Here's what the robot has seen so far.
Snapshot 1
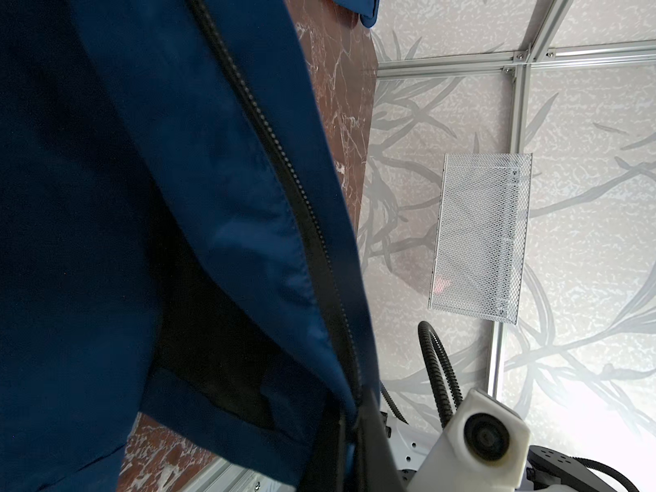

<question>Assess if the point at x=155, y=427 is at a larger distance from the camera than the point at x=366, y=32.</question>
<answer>no</answer>
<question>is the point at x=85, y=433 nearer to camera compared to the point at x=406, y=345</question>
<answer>yes</answer>
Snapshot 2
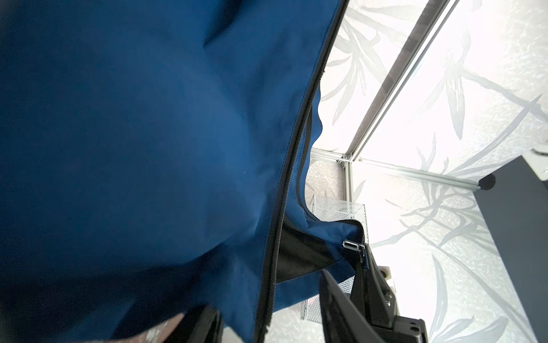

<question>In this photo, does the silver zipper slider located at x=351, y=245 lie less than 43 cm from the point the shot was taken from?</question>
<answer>yes</answer>
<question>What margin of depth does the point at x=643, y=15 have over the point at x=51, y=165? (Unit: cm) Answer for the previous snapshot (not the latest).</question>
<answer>roughly 40.3 cm</answer>
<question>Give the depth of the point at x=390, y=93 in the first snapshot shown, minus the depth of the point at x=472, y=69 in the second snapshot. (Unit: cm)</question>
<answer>24.7 cm</answer>
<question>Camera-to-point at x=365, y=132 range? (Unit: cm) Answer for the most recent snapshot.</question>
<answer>roughly 75.5 cm</answer>
